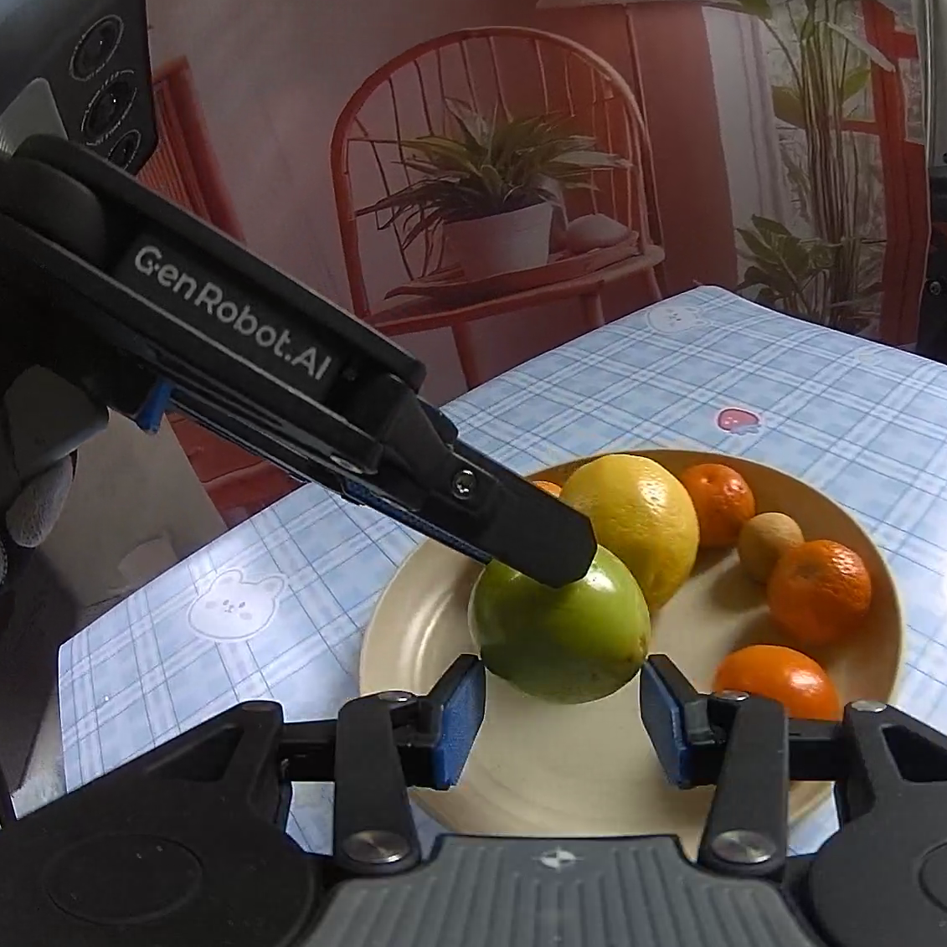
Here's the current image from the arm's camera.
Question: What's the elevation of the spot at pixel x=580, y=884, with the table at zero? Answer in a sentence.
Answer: The spot at pixel x=580, y=884 is 128 mm above the table.

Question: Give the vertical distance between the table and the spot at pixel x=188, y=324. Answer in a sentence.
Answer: The spot at pixel x=188, y=324 is 173 mm above the table.

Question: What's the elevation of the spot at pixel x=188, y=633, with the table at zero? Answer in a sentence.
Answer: The spot at pixel x=188, y=633 is 0 mm above the table.

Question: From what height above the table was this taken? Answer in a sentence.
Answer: The camera is 187 mm above the table.

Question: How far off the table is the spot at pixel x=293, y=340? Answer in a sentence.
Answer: Relative to the table, the height of the spot at pixel x=293, y=340 is 165 mm.

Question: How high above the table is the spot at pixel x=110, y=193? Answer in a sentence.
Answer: The spot at pixel x=110, y=193 is 196 mm above the table.

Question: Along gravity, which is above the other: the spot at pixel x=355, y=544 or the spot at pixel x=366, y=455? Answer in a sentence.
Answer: The one that's higher is the spot at pixel x=366, y=455.

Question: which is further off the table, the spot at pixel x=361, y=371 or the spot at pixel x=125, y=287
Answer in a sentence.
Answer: Of the spot at pixel x=361, y=371 and the spot at pixel x=125, y=287, the spot at pixel x=125, y=287 is higher.

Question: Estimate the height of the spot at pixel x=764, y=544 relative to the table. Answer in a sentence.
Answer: Relative to the table, the height of the spot at pixel x=764, y=544 is 25 mm.

